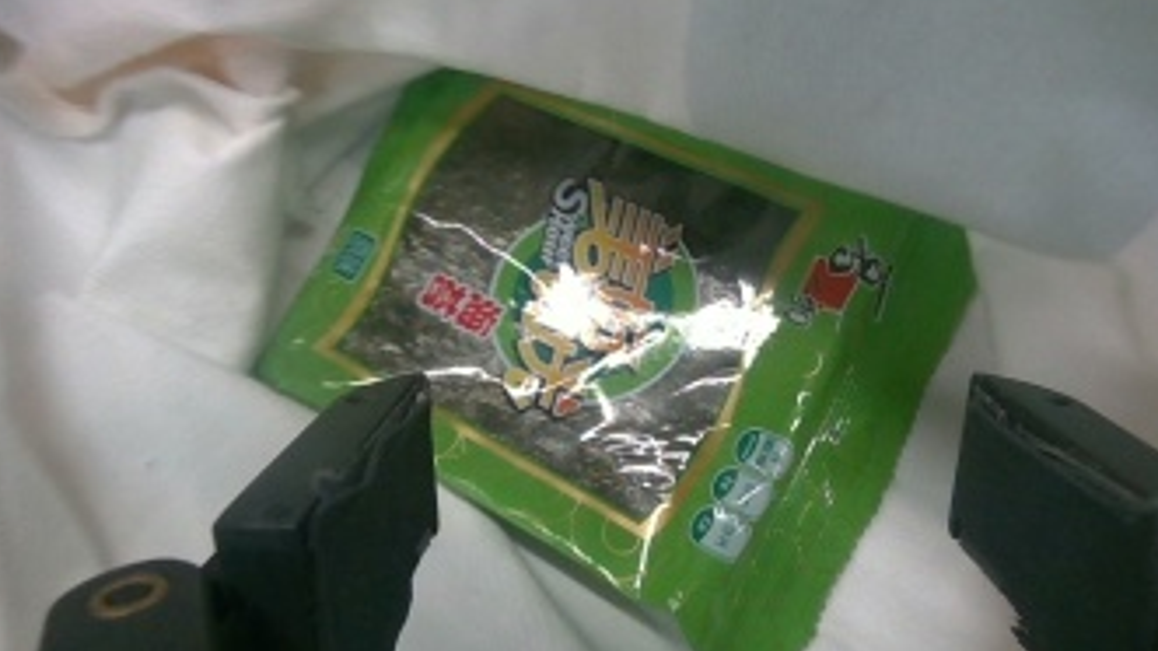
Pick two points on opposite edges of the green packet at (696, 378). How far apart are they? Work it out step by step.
Real span ~ 14.7 cm
Opposite edges: (358, 195), (887, 481)
Span in the image = sqrt((887 - 358)**2 + (481 - 195)**2) = 601 px
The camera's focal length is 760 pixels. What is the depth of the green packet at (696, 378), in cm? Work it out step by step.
Depth = focal length * real span / span in the image = 760 * 14.7 / 601 = 18.6 cm
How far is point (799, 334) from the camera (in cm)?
16.7
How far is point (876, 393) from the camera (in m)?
0.168
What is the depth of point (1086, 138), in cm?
12.4
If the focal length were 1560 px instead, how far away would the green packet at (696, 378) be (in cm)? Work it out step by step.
Depth = focal length * real span / span in the image = 1560 * 14.7 / 601 = 38.2 cm
